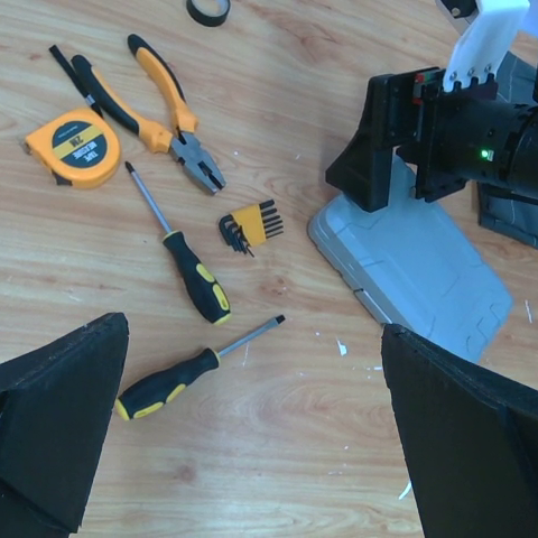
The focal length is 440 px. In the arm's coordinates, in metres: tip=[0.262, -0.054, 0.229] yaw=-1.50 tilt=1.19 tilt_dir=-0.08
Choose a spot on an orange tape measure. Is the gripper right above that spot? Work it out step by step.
Orange tape measure: pixel (74, 146)
Where the gripper would land: (164, 367)
Offset right in the image ≈ -0.086 m
Offset up in the image ≈ 0.163 m
Image right, in the arm's axes = (cos(yaw), sin(yaw)) = (cos(-1.50), sin(-1.50)) = (0.071, -0.997)
Image up, in the arm's axes = (-sin(yaw), cos(yaw)) = (0.997, 0.071)
Move = offset right × image right + offset up × image up = -0.086 × (0.071, -0.997) + 0.163 × (0.997, 0.071) = (0.156, 0.097) m
New position = tip + move = (0.262, -0.054) + (0.156, 0.097) = (0.418, 0.043) m
Distance to move = √(0.156² + 0.097²) = 0.184 m
Lined up (within 0.02 m)? 0.184 ≥ 0.02, so no
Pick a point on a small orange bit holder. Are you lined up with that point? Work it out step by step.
Small orange bit holder: pixel (250, 224)
Where the gripper would land: (164, 367)
Offset right in the image ≈ 0.067 m
Offset up in the image ≈ 0.129 m
Image right, in the arm's axes = (cos(yaw), sin(yaw)) = (cos(-1.50), sin(-1.50)) = (0.071, -0.997)
Image up, in the arm's axes = (-sin(yaw), cos(yaw)) = (0.997, 0.071)
Move = offset right × image right + offset up × image up = 0.067 × (0.071, -0.997) + 0.129 × (0.997, 0.071) = (0.133, -0.058) m
New position = tip + move = (0.262, -0.054) + (0.133, -0.058) = (0.395, -0.112) m
Distance to move = √(0.133² + (-0.058)²) = 0.145 m
Lined up (within 0.02 m)? 0.145 ≥ 0.02, so no
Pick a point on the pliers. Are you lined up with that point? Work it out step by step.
Pliers: pixel (184, 119)
Where the gripper would land: (164, 367)
Offset right in the image ≈ -0.002 m
Offset up in the image ≈ 0.210 m
Image right, in the arm's axes = (cos(yaw), sin(yaw)) = (cos(-1.50), sin(-1.50)) = (0.071, -0.997)
Image up, in the arm's axes = (-sin(yaw), cos(yaw)) = (0.997, 0.071)
Move = offset right × image right + offset up × image up = -0.002 × (0.071, -0.997) + 0.210 × (0.997, 0.071) = (0.209, 0.017) m
New position = tip + move = (0.262, -0.054) + (0.209, 0.017) = (0.471, -0.037) m
Distance to move = √(0.209² + 0.017²) = 0.210 m
Lined up (within 0.02 m)? 0.210 ≥ 0.02, so no
